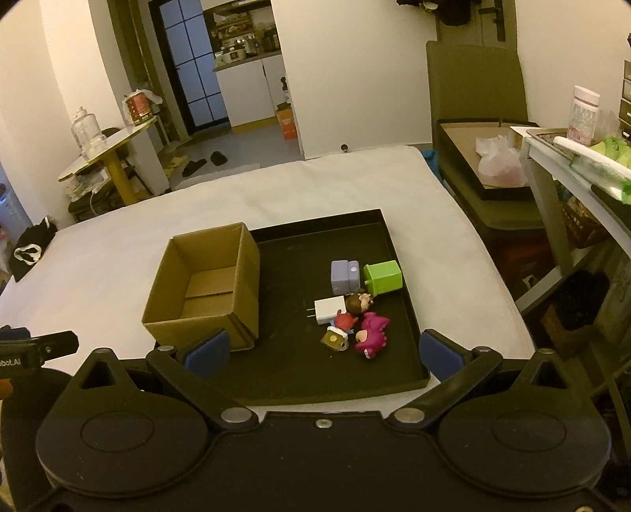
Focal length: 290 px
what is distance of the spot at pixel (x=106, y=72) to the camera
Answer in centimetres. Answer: It's roughly 118.5 cm from the lens.
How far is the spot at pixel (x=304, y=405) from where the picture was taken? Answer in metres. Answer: 0.348 m or so.
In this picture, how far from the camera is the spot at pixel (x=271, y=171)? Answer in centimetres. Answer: It's 85.4 cm away.
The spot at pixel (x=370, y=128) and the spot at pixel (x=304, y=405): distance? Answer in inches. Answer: My estimate is 67.2 in.
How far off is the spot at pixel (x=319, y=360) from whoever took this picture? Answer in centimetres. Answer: I'd say 39.3 cm.
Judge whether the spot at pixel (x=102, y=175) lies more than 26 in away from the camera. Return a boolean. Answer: true
